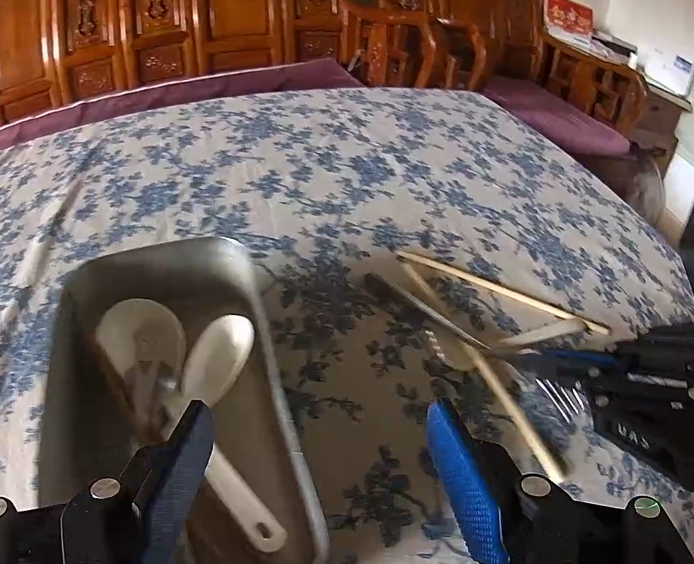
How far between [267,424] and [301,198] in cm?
23.2

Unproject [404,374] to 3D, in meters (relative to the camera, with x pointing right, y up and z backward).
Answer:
(0.037, -0.058, -0.251)

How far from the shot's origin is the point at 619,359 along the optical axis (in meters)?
0.19

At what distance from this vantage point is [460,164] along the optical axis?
473 mm

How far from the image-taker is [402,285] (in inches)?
12.17

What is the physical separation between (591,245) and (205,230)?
387 millimetres

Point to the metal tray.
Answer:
(278, 405)

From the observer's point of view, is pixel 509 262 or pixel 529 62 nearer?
pixel 509 262

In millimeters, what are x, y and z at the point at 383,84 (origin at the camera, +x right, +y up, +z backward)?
(99, 507, -967)

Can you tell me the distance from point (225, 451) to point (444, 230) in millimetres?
267

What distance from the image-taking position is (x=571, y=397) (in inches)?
9.70

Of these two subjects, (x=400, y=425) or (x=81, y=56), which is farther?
(x=81, y=56)

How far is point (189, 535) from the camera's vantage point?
162 millimetres

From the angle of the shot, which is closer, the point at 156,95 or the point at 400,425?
the point at 400,425

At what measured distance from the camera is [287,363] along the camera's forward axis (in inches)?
9.83

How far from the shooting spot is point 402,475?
20.3 cm

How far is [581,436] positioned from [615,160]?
1.13 metres

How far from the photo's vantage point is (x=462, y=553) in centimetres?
17.2
